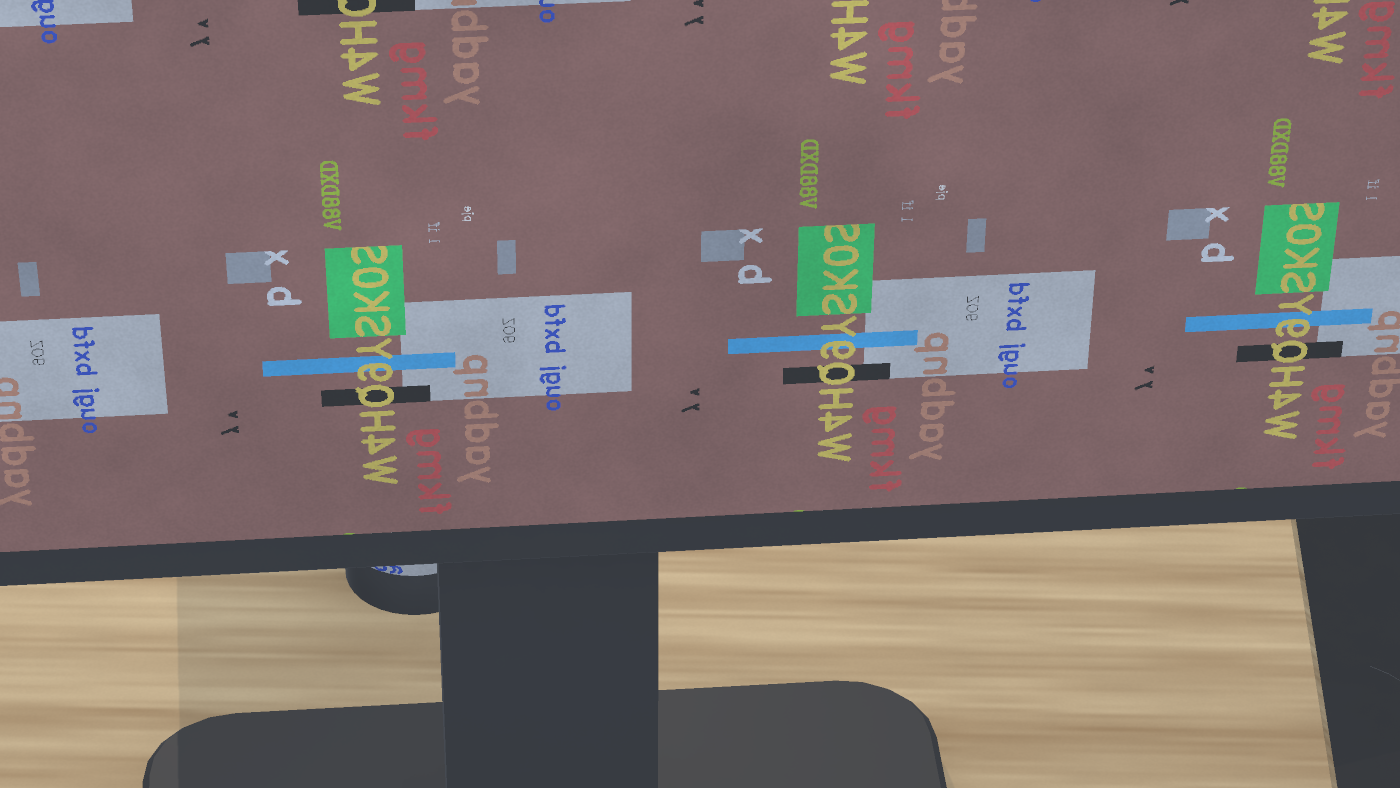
[request] What's the camera's distance to the point at 669,275? No need to be exact.
[reply] Roughly 98cm
[request] depth check: the point at 1143,402 vs the point at 673,620, which is farther
[reply] The point at 673,620
[request] What distance is the point at 852,502 from the camera at? No need to be exact.
[reply] Roughly 103cm
[request] Less than 250cm between the lens and the point at 392,459?
[reply] Yes
